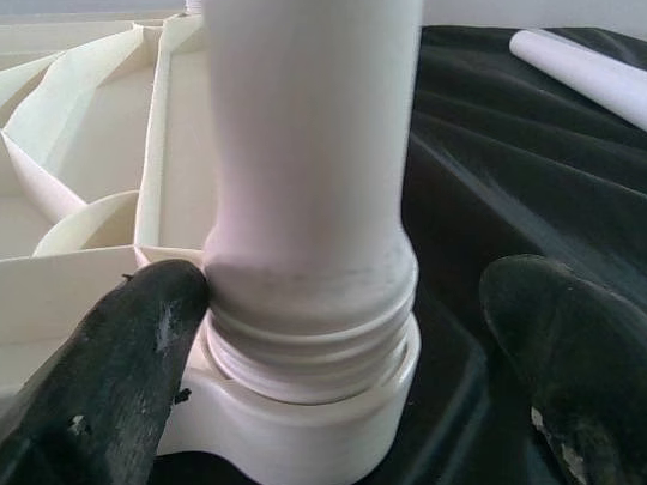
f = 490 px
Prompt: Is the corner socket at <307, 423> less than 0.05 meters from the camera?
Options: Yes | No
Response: No

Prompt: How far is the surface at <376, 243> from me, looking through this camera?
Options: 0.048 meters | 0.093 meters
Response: 0.093 meters

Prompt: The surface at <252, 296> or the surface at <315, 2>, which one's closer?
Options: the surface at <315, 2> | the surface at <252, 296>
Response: the surface at <315, 2>

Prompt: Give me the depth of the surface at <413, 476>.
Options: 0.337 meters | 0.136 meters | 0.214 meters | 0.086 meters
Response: 0.136 meters

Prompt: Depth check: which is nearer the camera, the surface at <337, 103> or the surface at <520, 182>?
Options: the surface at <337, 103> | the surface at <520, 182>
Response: the surface at <337, 103>

